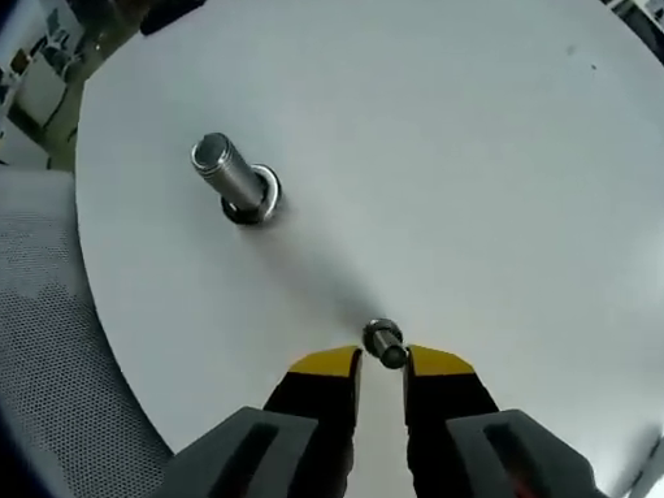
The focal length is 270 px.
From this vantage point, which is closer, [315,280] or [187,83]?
[315,280]

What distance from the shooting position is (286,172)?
0.166 m

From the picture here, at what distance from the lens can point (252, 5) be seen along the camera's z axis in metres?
0.219

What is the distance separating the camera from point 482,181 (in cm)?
15.4

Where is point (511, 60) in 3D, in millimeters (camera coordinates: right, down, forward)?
(167, -180, 175)

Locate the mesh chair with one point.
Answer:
(26, 342)

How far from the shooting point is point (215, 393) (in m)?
0.143

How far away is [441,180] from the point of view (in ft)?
0.514

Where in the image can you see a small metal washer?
(385, 340)

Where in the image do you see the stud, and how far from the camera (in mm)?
(226, 170), 106 mm

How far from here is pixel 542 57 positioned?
175mm

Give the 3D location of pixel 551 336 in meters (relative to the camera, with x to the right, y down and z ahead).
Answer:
(0.139, 0.061, 0.130)

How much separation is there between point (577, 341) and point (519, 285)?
0.071 m

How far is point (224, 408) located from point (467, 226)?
0.613 feet

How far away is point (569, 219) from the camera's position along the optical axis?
0.143m

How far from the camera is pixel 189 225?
6.51 inches

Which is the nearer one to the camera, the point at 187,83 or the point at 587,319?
the point at 587,319

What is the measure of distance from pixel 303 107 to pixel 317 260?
109 mm

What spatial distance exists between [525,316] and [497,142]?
0.400ft

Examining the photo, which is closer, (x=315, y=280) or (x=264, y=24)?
(x=315, y=280)
